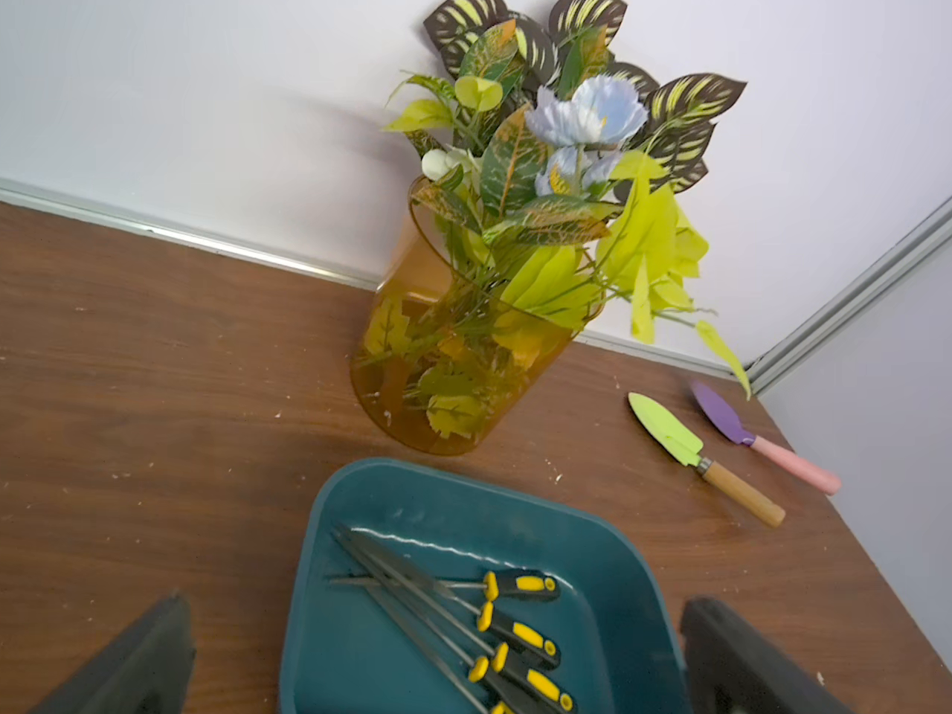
Is the fingertip distance to the amber vase shorter than 0.2 m? Return a boolean.
=> False
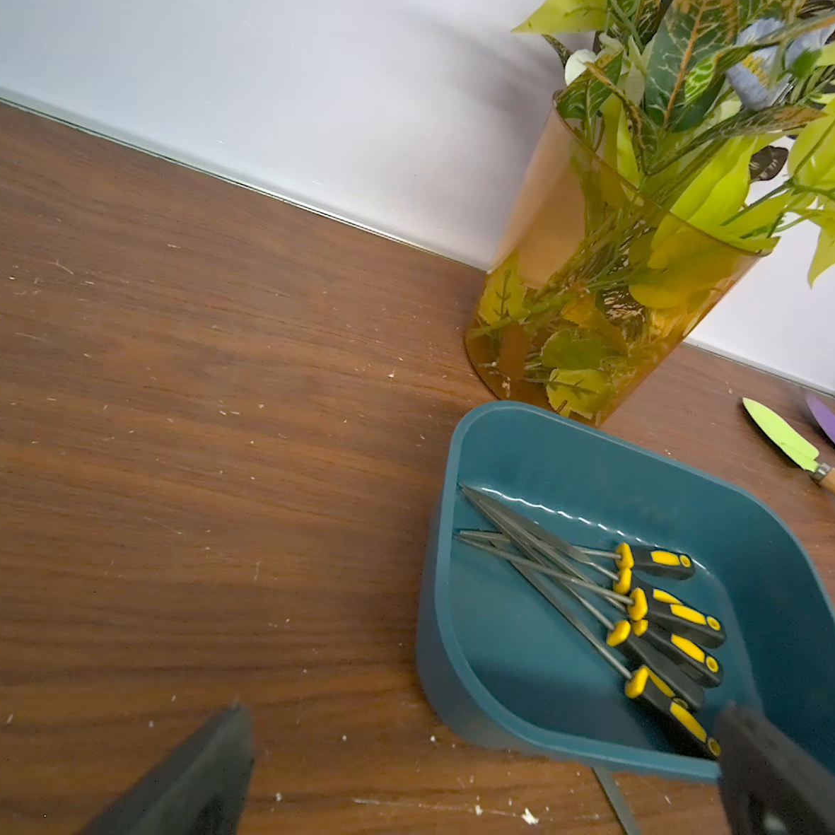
Is the fingertip distance to the amber vase shorter than 0.5 m? Return a boolean.
=> True
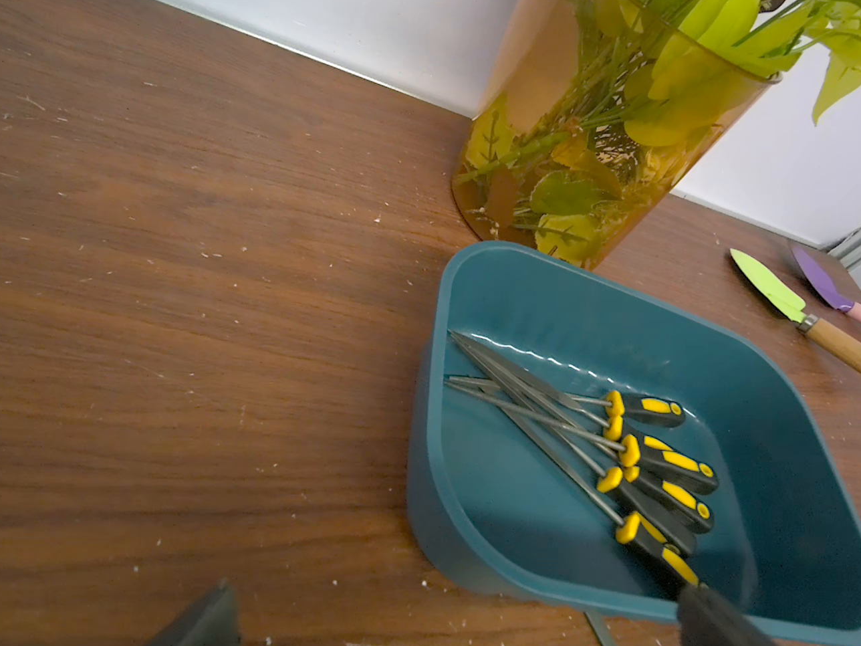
Is the fingertip distance to the amber vase shorter than 0.4 m? Return a boolean.
=> True
